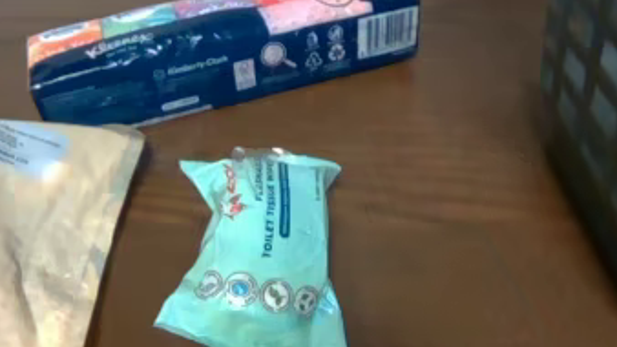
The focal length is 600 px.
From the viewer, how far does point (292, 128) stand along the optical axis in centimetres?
39.6

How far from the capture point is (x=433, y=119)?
39.7 cm

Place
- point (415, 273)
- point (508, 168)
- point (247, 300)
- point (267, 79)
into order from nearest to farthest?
point (247, 300) < point (415, 273) < point (508, 168) < point (267, 79)

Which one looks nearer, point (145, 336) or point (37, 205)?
point (145, 336)

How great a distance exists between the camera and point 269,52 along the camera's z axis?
402 millimetres

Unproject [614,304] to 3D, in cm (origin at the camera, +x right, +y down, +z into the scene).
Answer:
(13.9, 6.0, 28.2)

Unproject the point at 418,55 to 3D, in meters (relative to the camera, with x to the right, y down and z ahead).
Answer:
(0.081, -0.088, 0.460)

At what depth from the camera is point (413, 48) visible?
0.450m

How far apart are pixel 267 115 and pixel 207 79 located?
4.8cm

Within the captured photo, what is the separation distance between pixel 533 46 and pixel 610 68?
19.4cm

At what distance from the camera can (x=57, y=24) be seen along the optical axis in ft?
1.757

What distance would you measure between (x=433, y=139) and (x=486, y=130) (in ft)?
0.112

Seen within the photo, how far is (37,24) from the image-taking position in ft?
1.764

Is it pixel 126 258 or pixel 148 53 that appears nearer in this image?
pixel 126 258

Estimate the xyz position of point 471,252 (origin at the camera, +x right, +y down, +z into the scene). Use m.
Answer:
(0.082, 0.040, 0.308)

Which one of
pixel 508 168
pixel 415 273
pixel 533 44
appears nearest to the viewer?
pixel 415 273

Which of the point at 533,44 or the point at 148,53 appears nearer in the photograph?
the point at 148,53

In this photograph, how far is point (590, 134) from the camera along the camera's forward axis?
29.6cm

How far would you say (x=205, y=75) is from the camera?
39.5cm

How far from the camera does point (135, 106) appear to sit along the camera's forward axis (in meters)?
0.391

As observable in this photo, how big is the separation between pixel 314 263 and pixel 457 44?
0.901 ft

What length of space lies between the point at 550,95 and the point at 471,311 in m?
0.144

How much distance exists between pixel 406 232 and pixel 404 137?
0.272 ft
